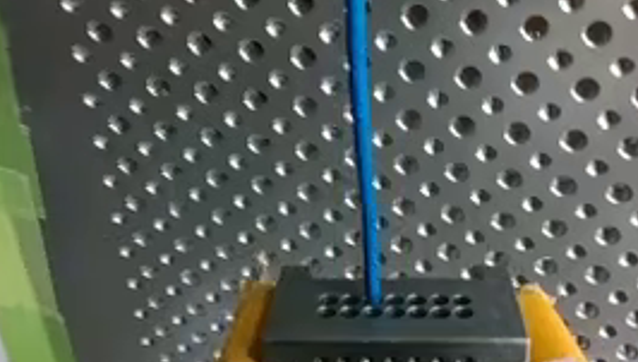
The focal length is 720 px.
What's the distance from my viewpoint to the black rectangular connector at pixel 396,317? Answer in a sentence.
From the viewpoint of this photo, the black rectangular connector at pixel 396,317 is 10.6 centimeters away.
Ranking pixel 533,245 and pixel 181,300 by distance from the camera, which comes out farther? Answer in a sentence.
As for pixel 533,245 and pixel 181,300, the farther away is pixel 181,300.
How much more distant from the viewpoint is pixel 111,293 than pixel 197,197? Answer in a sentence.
Compared with pixel 197,197, pixel 111,293 is farther from the lens by 5.0 centimeters.
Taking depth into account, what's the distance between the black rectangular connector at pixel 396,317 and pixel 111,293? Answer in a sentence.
In the real scene, the black rectangular connector at pixel 396,317 and pixel 111,293 are separated by 29.1 centimeters, point to point.
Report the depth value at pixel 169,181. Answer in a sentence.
In camera coordinates, pixel 169,181 has a depth of 31.8 centimeters.
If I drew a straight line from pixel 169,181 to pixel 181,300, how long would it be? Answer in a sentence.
The real-world distance between pixel 169,181 and pixel 181,300 is approximately 7.2 centimeters.
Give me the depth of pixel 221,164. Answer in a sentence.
Pixel 221,164 lies at roughly 30.5 centimeters from the camera.
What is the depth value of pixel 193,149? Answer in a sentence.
The camera is separated from pixel 193,149 by 30.9 centimeters.
